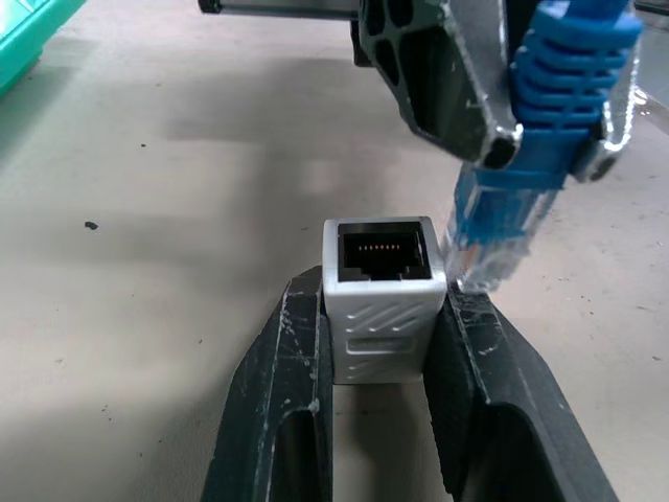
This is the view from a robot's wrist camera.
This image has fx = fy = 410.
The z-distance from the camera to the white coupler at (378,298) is 73 mm.
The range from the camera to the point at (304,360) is 64 mm.
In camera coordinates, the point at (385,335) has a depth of 79 mm.
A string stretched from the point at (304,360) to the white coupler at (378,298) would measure 18 mm.
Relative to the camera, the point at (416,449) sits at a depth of 83 mm.
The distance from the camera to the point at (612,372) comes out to 95 mm.
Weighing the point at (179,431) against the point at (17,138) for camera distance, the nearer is the point at (179,431).
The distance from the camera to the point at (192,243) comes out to 115 mm.
